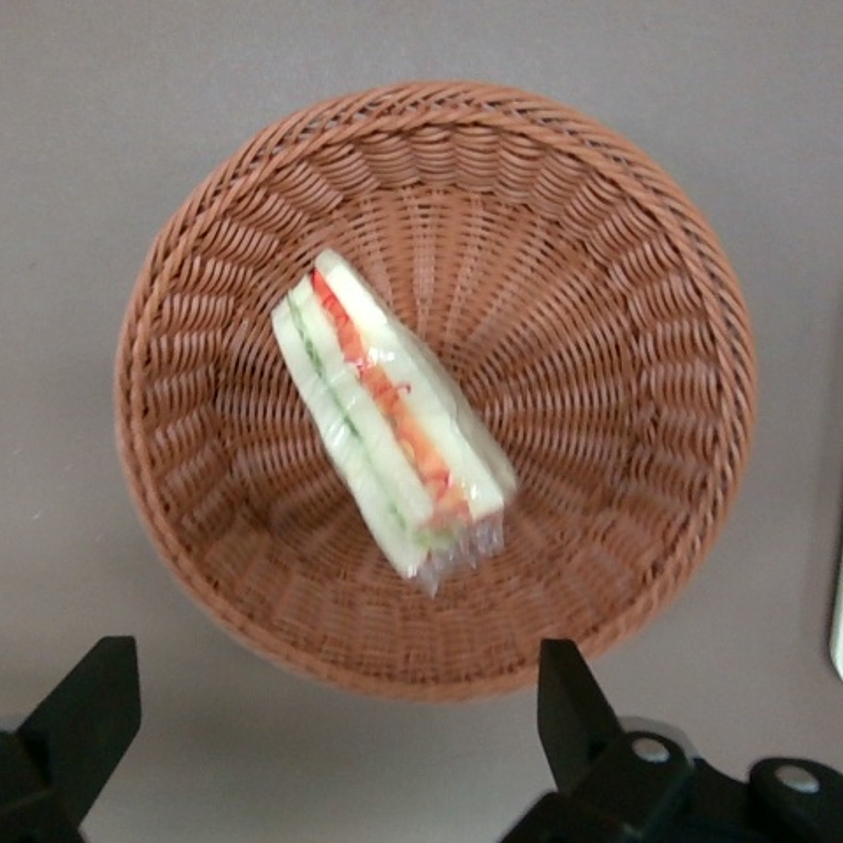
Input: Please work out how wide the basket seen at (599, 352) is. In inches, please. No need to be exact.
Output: 11 inches
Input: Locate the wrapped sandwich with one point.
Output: (390, 417)
